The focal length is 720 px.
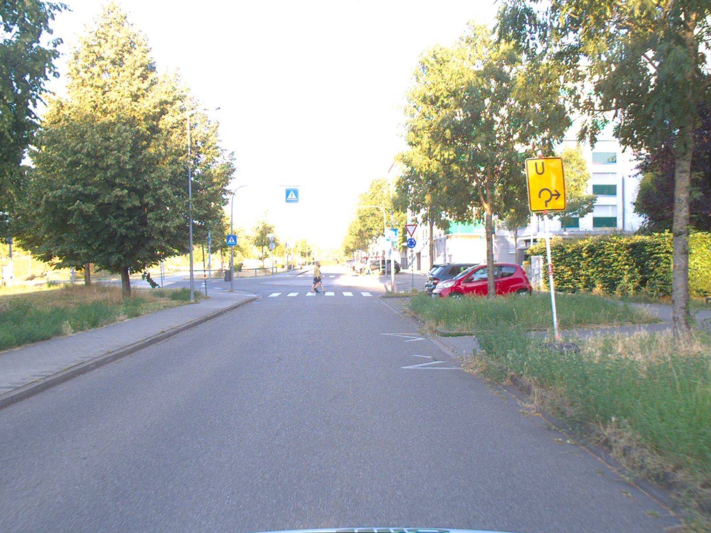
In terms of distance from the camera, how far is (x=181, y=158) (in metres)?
27.3

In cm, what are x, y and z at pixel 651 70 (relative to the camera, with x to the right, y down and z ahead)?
(395, -249, 958)

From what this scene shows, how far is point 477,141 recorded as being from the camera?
63.8 feet

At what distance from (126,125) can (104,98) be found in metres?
1.70

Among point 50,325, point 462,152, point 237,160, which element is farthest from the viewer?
point 237,160

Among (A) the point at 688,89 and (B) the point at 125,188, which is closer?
(A) the point at 688,89

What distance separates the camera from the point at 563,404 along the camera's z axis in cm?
738

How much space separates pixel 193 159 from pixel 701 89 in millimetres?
22808

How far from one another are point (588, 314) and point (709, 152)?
10818 millimetres

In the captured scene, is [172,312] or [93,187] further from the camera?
[93,187]

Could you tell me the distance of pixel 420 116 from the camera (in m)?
20.8

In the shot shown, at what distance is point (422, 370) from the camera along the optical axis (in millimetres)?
10387

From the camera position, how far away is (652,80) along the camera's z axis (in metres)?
9.39

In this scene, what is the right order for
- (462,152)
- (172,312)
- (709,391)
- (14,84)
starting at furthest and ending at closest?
(172,312)
(462,152)
(14,84)
(709,391)

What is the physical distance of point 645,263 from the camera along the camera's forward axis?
75.3ft

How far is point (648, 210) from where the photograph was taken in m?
28.9

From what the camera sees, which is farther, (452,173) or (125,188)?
(125,188)

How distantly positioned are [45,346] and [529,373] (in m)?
8.79

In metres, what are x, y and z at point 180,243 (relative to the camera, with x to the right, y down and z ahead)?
(-7.20, -0.90, 29.43)

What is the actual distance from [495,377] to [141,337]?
8.11 m

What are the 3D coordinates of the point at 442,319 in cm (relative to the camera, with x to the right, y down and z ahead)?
(203, 117, 1679)

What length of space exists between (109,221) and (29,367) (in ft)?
56.5

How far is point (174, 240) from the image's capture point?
92.9 feet
